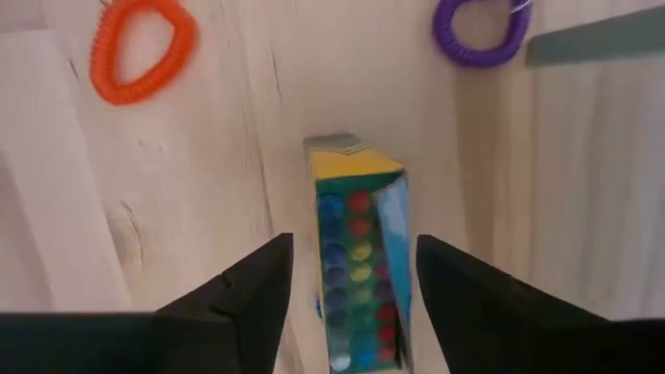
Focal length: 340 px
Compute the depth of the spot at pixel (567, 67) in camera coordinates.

0.191 metres

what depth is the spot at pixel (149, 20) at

0.167 metres

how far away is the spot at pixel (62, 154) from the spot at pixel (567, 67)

0.286 metres

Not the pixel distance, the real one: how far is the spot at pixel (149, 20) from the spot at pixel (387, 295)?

0.172 metres

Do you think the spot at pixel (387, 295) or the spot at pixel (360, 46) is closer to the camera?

the spot at pixel (387, 295)

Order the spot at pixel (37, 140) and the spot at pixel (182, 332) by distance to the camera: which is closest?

the spot at pixel (182, 332)

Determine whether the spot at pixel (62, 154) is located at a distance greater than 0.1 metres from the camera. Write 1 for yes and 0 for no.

1

